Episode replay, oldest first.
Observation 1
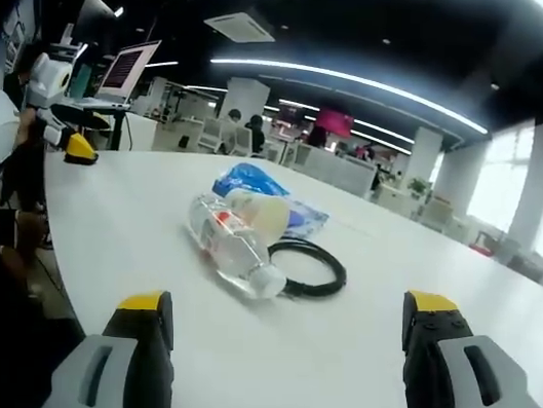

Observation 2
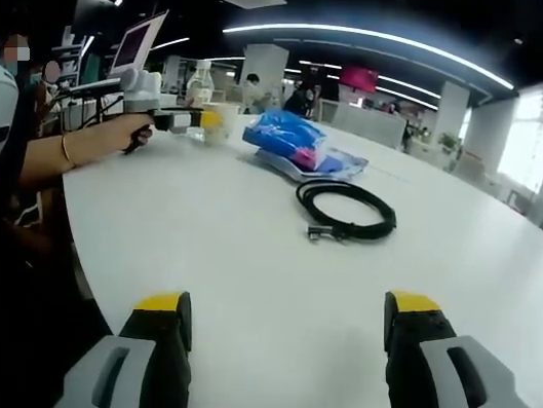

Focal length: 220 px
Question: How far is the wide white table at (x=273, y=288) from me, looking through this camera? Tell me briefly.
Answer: About 0.15m.

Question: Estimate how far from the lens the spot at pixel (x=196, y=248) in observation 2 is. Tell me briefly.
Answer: Estimated at 0.18m.

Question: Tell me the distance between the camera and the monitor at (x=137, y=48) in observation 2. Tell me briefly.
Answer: Roughly 0.52m from the viewpoint.

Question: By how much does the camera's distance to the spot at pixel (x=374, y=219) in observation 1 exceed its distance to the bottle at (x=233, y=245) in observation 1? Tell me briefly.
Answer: Around 0.51m, I think.

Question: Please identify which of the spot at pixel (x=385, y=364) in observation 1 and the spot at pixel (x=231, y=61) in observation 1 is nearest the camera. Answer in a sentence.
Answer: The spot at pixel (x=385, y=364) in observation 1 is closer.

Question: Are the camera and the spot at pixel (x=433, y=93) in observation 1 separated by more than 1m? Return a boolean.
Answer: True

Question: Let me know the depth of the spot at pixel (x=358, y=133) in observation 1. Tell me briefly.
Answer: 5.11m or so.

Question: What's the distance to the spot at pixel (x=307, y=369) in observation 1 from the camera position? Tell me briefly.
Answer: Looks like 0.15m.

